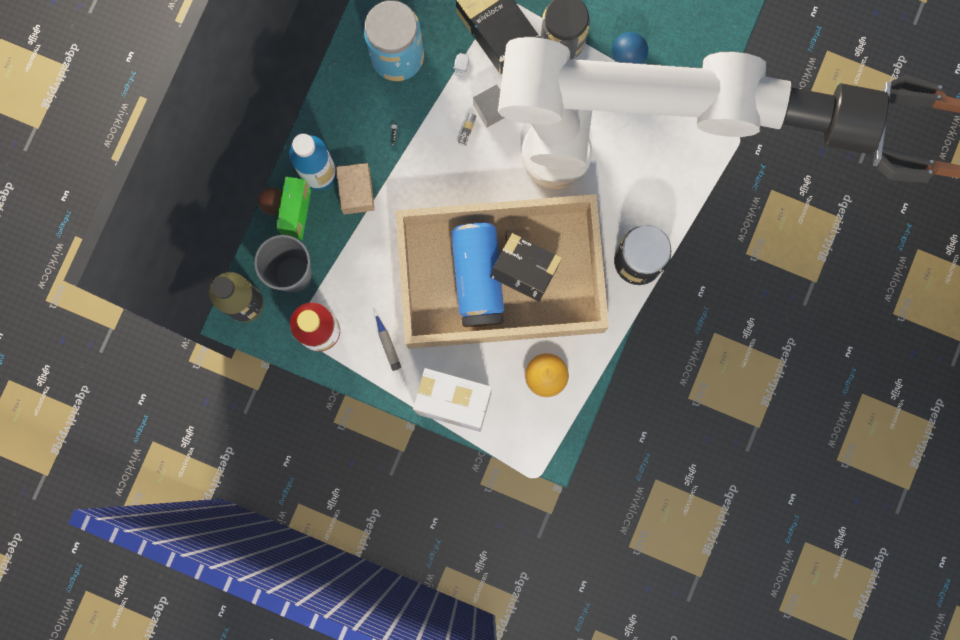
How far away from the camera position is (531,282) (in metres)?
1.903

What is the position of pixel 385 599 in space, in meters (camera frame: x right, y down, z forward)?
(-0.161, 0.476, 2.218)

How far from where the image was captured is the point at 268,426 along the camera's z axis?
2.777 meters

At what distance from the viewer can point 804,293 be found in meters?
2.807

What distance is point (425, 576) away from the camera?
2738mm

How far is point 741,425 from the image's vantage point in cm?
277.3

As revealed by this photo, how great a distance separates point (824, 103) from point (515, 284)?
20.12 inches

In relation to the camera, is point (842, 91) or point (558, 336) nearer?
point (842, 91)

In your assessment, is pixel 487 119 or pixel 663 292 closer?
pixel 487 119

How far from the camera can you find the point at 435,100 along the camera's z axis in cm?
203.4

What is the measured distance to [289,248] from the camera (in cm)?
195.2

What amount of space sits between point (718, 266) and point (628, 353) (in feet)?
0.895

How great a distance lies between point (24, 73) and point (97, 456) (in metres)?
0.861

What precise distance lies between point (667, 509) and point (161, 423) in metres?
1.091

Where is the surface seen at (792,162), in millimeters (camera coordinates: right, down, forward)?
(682, -343, 2842)

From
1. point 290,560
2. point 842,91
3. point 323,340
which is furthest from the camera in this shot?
point 290,560

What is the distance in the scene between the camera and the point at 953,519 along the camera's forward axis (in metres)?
2.747

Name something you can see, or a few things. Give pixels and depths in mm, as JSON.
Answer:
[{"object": "jar", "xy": [566, 24], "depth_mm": 1936}, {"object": "box", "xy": [293, 207], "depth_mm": 1943}]
